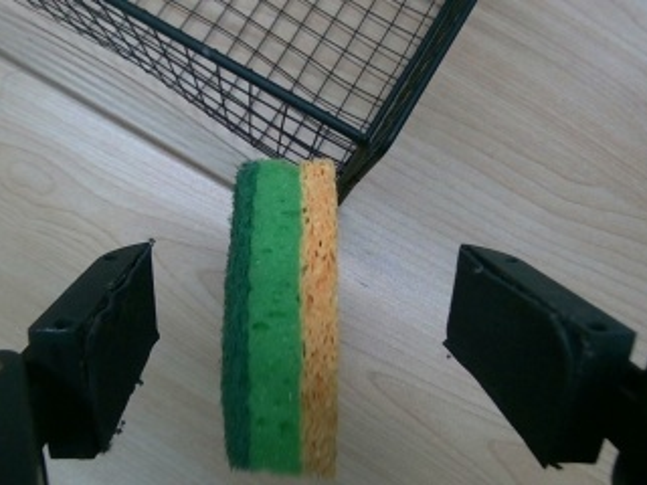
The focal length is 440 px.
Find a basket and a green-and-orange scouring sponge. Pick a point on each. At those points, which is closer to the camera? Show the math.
Basket: at (304, 71), depth: about 21.5 cm
Green-and-orange scouring sponge: at (282, 330), depth: about 9.9 cm
Comparison: 9.9 < 21.5
Answer: green-and-orange scouring sponge
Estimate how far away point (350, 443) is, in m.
0.19
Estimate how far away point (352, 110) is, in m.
0.21
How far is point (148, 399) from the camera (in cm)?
19.4
